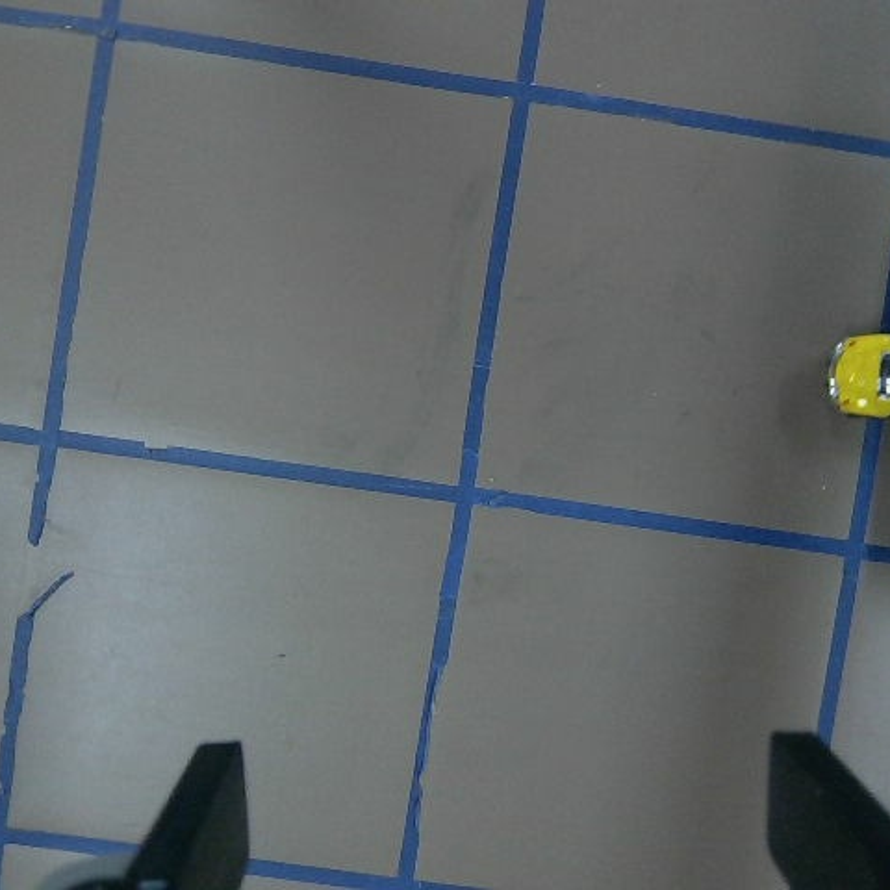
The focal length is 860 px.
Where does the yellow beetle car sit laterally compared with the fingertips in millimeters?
Estimate: 240 millimetres right.
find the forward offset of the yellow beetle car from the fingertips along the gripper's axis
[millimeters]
331 millimetres forward.
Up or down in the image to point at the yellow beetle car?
Go up to aim at the yellow beetle car.
